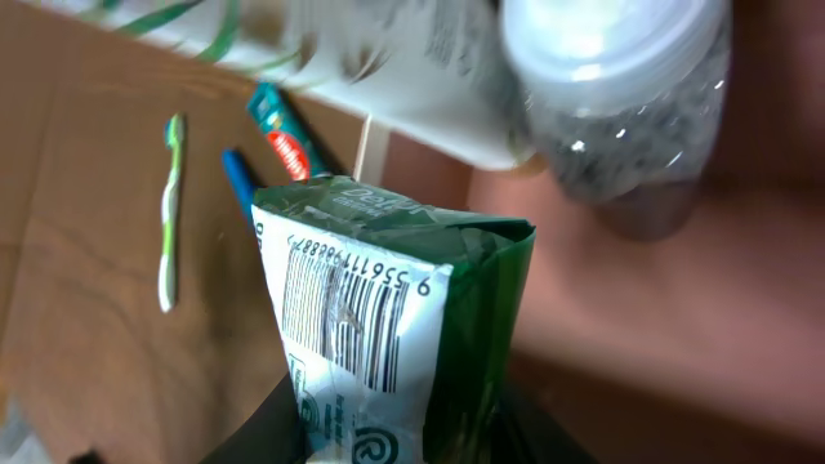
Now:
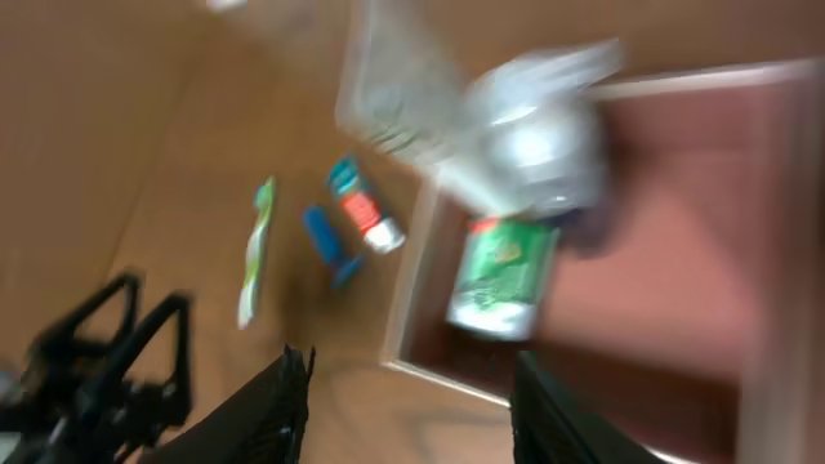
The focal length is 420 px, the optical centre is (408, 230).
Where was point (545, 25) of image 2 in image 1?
out of view
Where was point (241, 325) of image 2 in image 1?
[164, 308]
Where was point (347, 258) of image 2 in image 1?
hidden
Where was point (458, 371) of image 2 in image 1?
hidden
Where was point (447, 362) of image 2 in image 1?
hidden
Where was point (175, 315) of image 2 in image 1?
moved
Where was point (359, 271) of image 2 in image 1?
hidden
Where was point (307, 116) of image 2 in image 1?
hidden
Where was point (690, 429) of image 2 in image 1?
out of view
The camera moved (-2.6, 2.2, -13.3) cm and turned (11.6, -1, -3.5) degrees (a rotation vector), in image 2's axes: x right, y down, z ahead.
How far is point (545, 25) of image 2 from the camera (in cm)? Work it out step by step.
Same point in image 1: out of view, so can't triangulate
Depth by eye ≈ 39.1 cm
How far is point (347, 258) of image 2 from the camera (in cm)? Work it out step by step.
Same point in image 1: hidden, so can't triangulate
Depth by eye ≈ 43.8 cm
